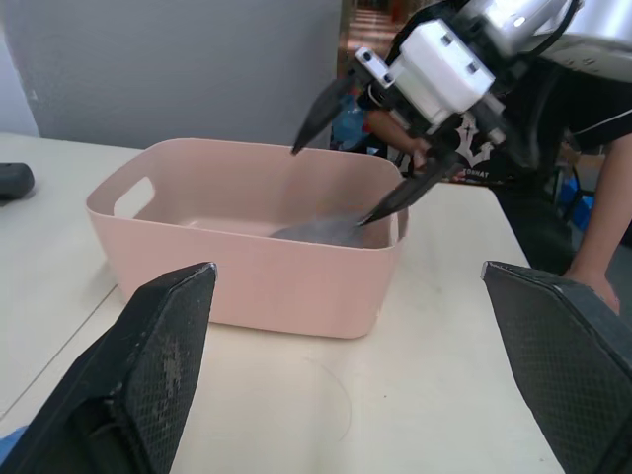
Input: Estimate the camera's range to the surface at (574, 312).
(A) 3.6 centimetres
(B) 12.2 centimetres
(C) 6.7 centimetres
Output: (C)
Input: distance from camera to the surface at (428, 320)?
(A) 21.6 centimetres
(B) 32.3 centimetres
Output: (B)
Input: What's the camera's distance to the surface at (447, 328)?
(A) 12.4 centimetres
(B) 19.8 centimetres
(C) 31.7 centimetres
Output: (C)
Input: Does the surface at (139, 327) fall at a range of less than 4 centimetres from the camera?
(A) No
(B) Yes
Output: (A)
